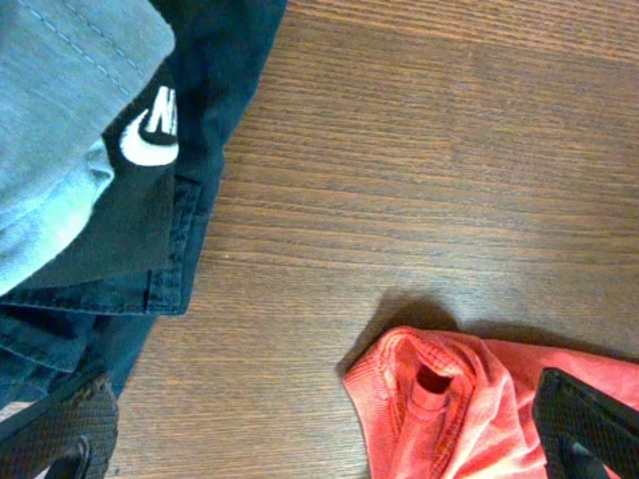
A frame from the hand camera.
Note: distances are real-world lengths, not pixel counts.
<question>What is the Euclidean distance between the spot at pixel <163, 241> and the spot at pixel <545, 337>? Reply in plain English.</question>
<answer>Somewhere around 19.9 cm.</answer>
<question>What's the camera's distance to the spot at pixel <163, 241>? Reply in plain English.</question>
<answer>The depth is 14.3 cm.</answer>
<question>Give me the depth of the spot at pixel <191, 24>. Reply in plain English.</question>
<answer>The spot at pixel <191, 24> sits about 14.0 cm away.</answer>
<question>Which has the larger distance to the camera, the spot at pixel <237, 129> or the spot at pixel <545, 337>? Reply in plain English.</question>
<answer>The spot at pixel <545, 337> is further away.</answer>
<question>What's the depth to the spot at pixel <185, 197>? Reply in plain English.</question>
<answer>Its depth is about 15.4 cm.</answer>
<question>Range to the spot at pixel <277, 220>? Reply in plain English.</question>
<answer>It's about 18.9 cm away.</answer>
